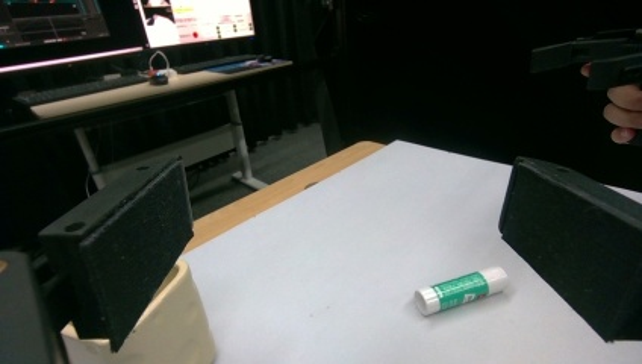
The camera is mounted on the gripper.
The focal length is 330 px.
Along the camera's viewing axis, pixel (x=261, y=108) is 247.2 centimetres out.
From the lens, pixel (x=286, y=34) is about 243.1 centimetres away.
The camera's distance to pixel (x=355, y=164) comes out to 66.3 centimetres.
By my estimate, pixel (x=339, y=61) is 149.6 centimetres from the camera.
The picture puts the glue stick at (x=461, y=290) at a depth of 32.7 centimetres.
In the real scene, pixel (x=297, y=167) and pixel (x=339, y=61) are separated by 83.5 centimetres, point to point.
Of pixel (x=297, y=167) and pixel (x=529, y=237), the more distant from the viewpoint is pixel (x=297, y=167).
The glue stick at (x=461, y=290) lies at a distance from pixel (x=286, y=34) of about 245.5 centimetres.
